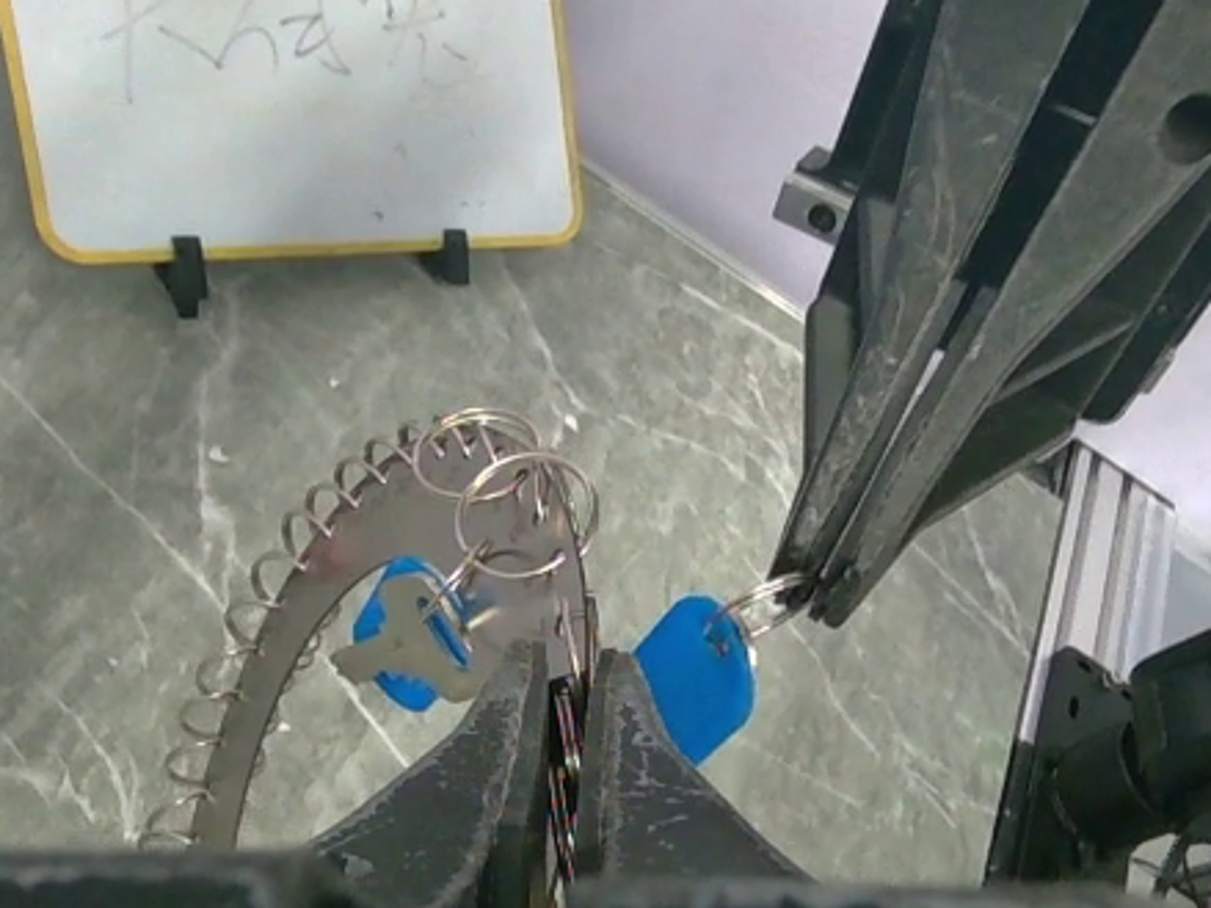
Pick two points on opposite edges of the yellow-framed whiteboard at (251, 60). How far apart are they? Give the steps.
Real size ~ 29.8 cm
Opposite edges: (10, 69), (564, 50)
Size in the image = sqrt((564 - 10)**2 + (69 - 50)**2) = 554 px
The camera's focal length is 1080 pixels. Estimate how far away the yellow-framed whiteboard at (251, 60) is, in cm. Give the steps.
Distance = focal length * real size / size in the image = 1080 * 29.8 / 554 = 58.1 cm
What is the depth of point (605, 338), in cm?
66.5
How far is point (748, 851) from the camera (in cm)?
8.0
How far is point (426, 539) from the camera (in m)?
0.185
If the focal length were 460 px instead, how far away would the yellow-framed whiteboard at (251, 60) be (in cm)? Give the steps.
Distance = focal length * real size / size in the image = 460 * 29.8 / 554 = 24.7 cm
